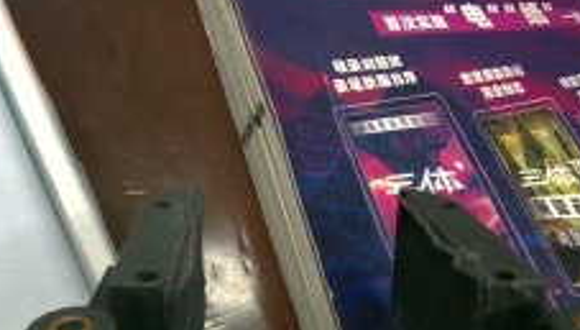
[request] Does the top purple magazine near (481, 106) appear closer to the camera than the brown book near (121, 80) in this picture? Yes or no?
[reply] No.
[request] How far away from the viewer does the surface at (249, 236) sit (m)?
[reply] 0.124
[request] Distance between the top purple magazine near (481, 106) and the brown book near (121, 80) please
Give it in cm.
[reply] 10.1
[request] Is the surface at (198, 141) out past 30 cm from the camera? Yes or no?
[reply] No.
